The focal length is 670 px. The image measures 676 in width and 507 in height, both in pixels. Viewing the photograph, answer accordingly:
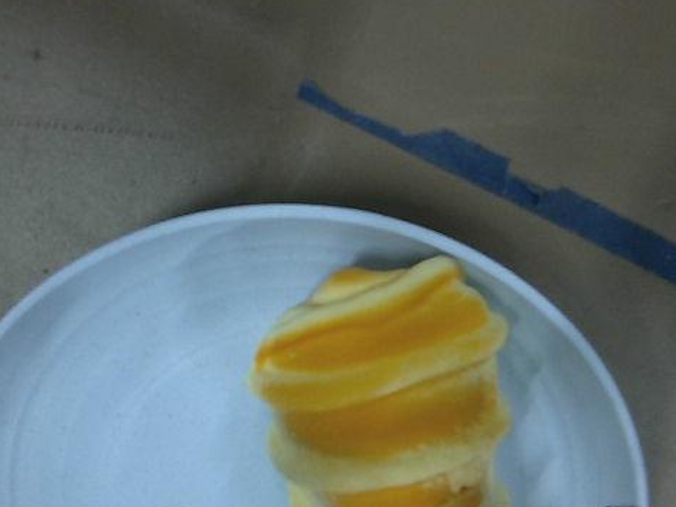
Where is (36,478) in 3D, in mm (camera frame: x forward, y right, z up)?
(195, -89, -66)

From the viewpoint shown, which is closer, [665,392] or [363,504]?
[363,504]

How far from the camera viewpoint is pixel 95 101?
0.587 feet

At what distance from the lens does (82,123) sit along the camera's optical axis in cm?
18.0

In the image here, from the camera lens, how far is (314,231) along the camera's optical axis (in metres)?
0.17

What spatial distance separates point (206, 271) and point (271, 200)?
0.087 ft

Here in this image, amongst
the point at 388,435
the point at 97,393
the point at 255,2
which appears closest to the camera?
the point at 388,435

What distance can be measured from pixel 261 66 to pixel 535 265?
9.3 centimetres

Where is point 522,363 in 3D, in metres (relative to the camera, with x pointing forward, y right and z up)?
(0.190, 0.053, -0.032)

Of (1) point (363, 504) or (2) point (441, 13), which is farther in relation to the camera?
(2) point (441, 13)

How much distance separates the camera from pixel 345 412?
0.496 feet

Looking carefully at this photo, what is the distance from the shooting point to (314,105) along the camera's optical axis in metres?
0.18

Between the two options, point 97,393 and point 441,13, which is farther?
point 97,393

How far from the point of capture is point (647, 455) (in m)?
0.20

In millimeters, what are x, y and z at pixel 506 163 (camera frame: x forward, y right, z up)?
(182, 46, 24)

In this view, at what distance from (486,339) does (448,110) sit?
0.203ft

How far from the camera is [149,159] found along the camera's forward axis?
18.3 centimetres

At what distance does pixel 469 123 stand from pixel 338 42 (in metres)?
0.04

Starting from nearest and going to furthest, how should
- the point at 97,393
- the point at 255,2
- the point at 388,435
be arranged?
the point at 388,435 < the point at 255,2 < the point at 97,393

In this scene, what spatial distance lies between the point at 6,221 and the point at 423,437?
0.418ft

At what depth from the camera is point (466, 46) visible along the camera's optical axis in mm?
175

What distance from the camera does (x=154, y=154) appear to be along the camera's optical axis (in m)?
0.18

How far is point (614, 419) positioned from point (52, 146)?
0.17m
